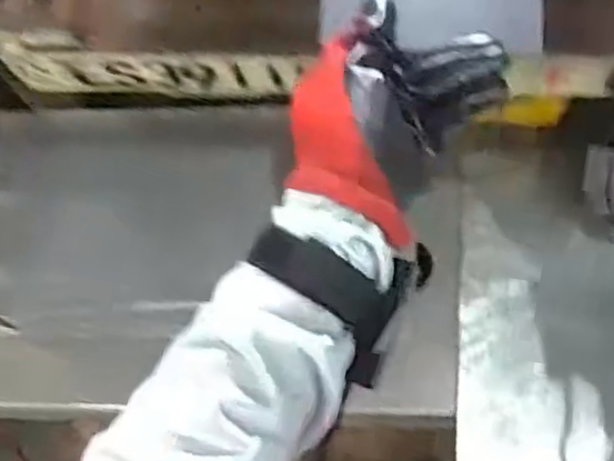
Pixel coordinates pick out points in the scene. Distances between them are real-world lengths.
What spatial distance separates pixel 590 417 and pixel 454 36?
0.295 metres

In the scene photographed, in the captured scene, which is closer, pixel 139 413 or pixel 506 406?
pixel 139 413

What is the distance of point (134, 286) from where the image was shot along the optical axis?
0.628 metres

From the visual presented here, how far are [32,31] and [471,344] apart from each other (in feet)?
1.200

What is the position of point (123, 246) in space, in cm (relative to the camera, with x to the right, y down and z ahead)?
(-14.4, 1.2, 62.1)

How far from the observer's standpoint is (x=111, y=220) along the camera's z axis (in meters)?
0.610

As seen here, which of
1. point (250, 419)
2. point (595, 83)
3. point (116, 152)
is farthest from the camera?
point (116, 152)

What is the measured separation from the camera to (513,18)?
0.384m

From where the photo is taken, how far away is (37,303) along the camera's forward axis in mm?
580

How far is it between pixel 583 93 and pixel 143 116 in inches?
13.61

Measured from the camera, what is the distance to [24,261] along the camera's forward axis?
56.0cm

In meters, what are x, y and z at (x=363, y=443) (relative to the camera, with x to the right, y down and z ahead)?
(0.102, 0.365, 1.279)

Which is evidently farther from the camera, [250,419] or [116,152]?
[116,152]

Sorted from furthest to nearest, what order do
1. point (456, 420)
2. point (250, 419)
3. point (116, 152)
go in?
point (116, 152), point (456, 420), point (250, 419)

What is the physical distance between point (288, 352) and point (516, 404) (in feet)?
0.866

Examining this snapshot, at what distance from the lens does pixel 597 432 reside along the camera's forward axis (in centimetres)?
50.6

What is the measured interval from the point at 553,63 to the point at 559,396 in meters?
0.237

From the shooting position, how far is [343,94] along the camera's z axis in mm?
351

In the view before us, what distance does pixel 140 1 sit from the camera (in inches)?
21.10

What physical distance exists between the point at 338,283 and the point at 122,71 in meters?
0.256

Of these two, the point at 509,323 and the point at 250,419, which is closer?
the point at 250,419

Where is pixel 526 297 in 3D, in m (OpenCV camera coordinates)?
(0.167, 0.051, 0.542)

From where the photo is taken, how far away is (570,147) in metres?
0.545
